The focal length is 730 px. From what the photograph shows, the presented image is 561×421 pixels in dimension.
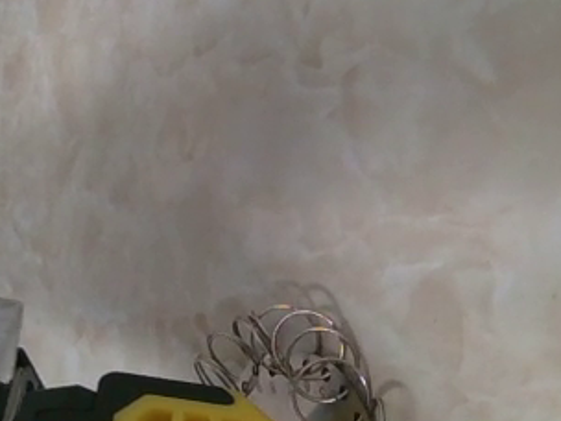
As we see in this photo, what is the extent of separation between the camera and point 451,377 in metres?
0.19

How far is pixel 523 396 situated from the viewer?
17.4 cm

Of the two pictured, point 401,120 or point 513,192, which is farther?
point 401,120

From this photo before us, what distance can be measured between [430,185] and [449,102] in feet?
0.07

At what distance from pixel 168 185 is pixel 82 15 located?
0.16 meters

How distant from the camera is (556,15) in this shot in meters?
0.17

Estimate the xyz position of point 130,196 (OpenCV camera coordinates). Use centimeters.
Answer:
(-7.4, -0.7, 35.4)

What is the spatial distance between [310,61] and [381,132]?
4.3cm

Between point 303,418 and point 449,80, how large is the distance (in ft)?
0.39

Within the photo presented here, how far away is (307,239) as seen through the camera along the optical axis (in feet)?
0.79

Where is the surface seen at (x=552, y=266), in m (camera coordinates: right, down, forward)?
(0.063, 0.013, 0.169)

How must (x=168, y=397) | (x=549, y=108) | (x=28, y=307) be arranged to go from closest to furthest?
1. (x=549, y=108)
2. (x=168, y=397)
3. (x=28, y=307)

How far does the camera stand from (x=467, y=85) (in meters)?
0.19

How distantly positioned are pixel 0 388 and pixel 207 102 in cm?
17.7

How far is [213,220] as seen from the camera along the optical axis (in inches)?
11.43

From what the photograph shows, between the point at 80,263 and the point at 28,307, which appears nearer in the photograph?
the point at 80,263

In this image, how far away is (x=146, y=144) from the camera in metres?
0.34

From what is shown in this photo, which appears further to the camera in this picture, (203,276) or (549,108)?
(203,276)

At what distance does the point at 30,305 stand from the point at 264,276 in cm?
26.5

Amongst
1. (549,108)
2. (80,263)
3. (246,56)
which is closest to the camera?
(549,108)

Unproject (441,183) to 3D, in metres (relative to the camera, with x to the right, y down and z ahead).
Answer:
(0.043, -0.007, 0.197)

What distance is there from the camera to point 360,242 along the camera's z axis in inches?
8.71

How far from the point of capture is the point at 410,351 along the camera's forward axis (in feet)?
0.67
